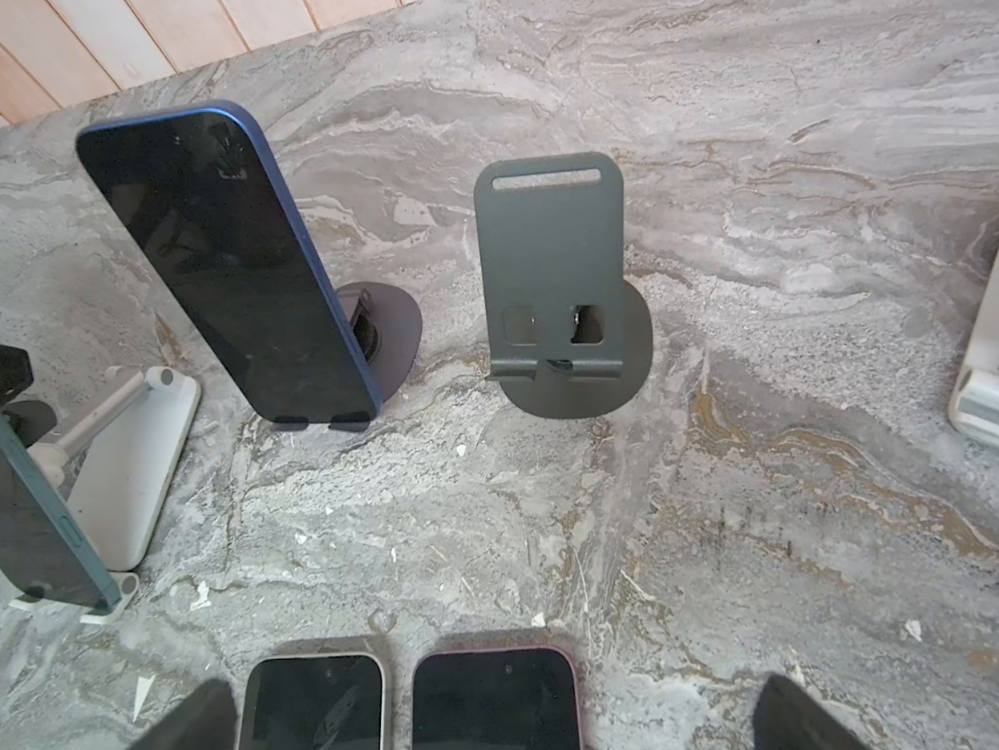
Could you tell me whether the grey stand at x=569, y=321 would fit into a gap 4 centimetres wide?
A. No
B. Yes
A
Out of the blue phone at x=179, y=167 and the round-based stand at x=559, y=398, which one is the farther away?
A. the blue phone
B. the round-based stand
B
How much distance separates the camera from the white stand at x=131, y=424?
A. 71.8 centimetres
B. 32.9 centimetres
B
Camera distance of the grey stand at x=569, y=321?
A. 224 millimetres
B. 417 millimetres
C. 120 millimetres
A
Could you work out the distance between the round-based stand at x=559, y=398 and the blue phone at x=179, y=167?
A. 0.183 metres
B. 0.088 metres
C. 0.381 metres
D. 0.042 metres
A
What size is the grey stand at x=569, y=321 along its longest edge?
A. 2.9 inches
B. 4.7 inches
B
